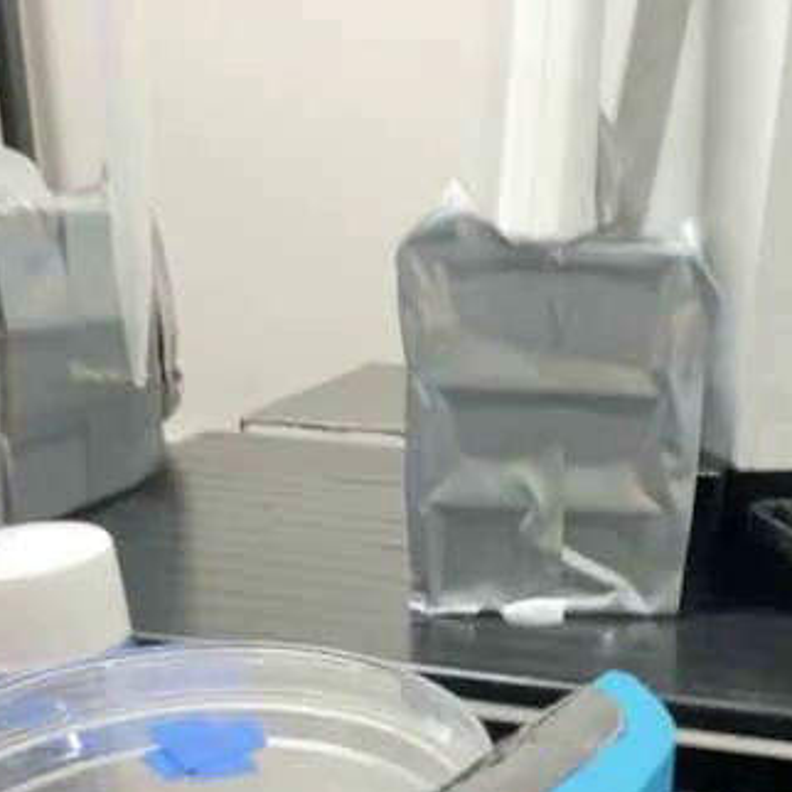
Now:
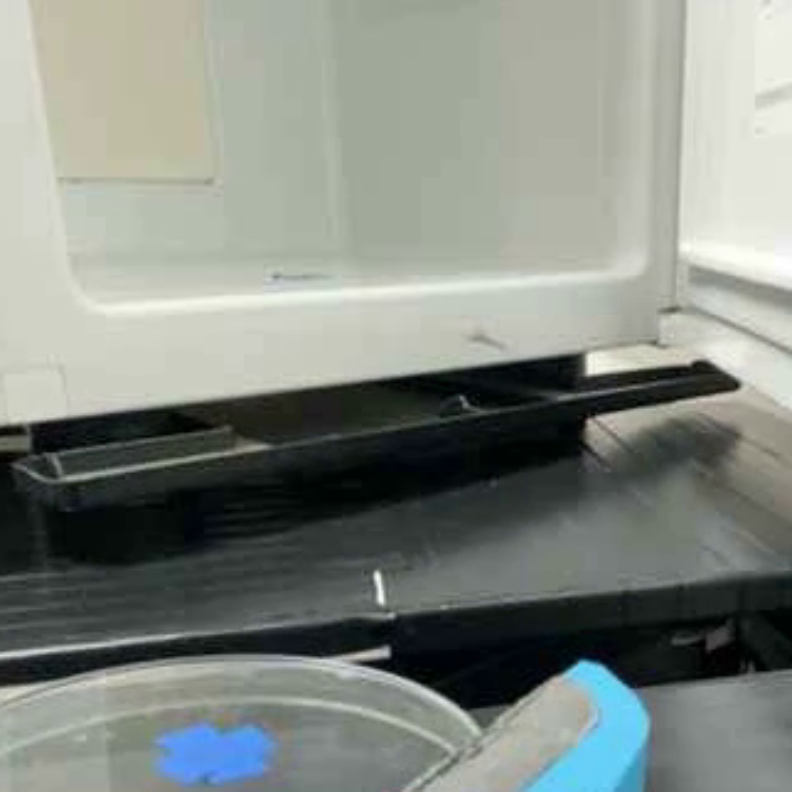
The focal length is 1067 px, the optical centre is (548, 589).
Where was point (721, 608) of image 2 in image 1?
out of view
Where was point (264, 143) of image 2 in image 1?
out of view
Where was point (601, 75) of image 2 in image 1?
out of view
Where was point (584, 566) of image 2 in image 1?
out of view
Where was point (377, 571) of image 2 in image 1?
out of view
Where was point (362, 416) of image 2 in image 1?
out of view
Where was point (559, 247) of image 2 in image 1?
out of view
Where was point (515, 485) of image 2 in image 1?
out of view
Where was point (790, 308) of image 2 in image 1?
out of view
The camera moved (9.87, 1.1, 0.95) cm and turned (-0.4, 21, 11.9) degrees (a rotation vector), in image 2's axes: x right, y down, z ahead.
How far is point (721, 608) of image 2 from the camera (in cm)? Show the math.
In image 1: out of view, so can't triangulate
Depth ≈ 30.8 cm
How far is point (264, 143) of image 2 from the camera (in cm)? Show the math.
In image 1: out of view, so can't triangulate
Depth ≈ 64.3 cm
